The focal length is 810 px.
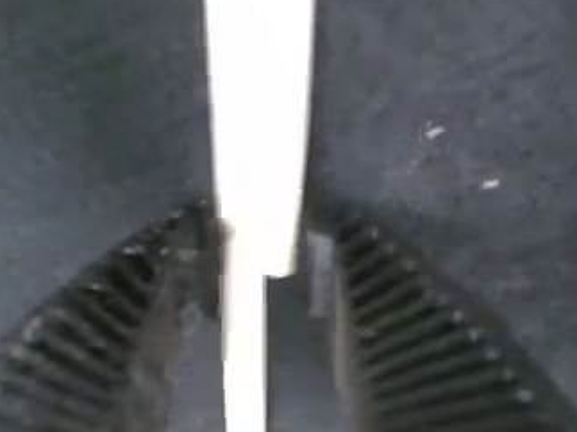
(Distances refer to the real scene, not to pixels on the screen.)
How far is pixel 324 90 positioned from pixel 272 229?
23 millimetres

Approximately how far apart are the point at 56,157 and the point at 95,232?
1.4cm

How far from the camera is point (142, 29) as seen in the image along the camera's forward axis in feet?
0.333

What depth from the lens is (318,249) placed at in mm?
115

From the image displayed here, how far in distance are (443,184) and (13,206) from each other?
0.064 m

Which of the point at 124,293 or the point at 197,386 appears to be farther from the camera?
the point at 197,386

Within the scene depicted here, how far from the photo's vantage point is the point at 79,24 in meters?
0.102

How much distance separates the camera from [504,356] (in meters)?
0.098

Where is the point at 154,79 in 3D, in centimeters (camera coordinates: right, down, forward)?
(-1.8, -1.8, 10.6)

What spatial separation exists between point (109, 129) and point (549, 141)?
6.0cm

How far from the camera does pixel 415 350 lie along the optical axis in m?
0.100

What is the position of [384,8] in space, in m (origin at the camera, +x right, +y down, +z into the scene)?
(0.012, -0.025, 0.098)

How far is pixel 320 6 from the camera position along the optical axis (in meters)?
0.097

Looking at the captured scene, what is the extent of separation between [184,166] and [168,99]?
11 millimetres

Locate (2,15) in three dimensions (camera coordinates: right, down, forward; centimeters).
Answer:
(-3.7, -2.6, 10.2)

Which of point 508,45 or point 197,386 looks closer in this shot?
point 508,45

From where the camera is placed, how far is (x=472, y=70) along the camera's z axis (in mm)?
103

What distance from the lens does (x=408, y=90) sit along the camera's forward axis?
105 millimetres

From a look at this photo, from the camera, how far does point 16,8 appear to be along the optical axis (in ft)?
0.331

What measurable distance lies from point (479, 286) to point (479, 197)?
16 millimetres
